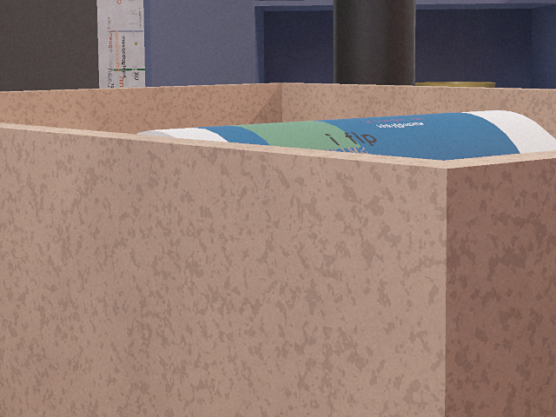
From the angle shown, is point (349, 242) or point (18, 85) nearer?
point (349, 242)

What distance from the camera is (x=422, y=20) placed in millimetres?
2527

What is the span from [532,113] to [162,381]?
1.062 feet

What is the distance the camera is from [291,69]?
2.550 metres

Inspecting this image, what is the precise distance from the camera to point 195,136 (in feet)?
1.146

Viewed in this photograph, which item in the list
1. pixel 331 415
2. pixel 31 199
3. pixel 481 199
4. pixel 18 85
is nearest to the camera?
pixel 481 199

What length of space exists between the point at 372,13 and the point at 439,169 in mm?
507

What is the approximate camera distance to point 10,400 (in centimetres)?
31.9

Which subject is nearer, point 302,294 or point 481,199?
point 481,199

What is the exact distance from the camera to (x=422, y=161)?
20.9 centimetres

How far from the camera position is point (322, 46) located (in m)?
2.541

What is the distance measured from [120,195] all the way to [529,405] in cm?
10.2

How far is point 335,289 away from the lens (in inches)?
8.59

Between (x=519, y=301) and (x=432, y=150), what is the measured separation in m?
0.185

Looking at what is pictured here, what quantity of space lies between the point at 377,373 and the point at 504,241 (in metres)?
0.031

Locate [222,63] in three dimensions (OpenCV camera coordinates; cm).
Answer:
(-9.6, -25.1, 216.3)

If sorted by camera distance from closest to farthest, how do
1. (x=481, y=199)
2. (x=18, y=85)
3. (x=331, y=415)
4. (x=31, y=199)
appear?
(x=481, y=199)
(x=331, y=415)
(x=31, y=199)
(x=18, y=85)

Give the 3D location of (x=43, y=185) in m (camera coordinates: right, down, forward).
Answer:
(-0.055, -0.005, 0.296)

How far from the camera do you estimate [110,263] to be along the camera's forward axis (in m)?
0.275

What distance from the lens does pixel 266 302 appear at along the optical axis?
234 millimetres

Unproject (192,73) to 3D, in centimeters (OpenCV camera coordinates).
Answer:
(-14.4, -22.7, 209.8)
